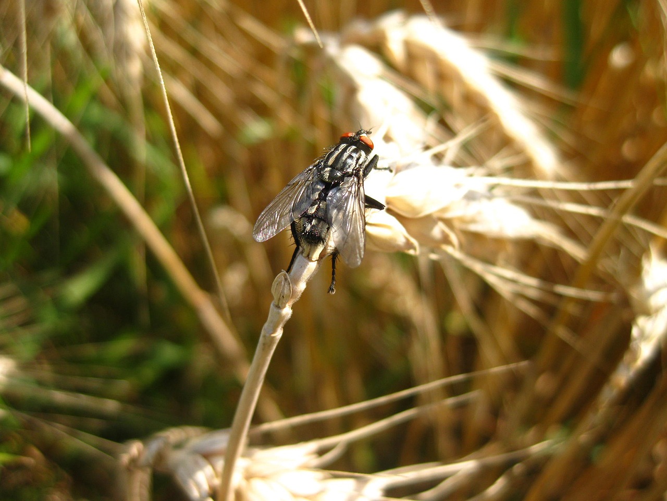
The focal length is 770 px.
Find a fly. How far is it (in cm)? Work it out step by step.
Pixel: (325, 205)
Opposite edges: (288, 272), (369, 131)
Apparent span = √((369 - 288)² + (272 - 131)²) = 163 px
Physical span ≈ 1.5 cm
Distance from the camera = focal length × physical span / apparent span = 770 × 1.5 / 163 = 7.1 cm
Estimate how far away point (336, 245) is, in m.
0.065
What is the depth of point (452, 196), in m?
0.068
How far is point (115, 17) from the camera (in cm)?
9.2
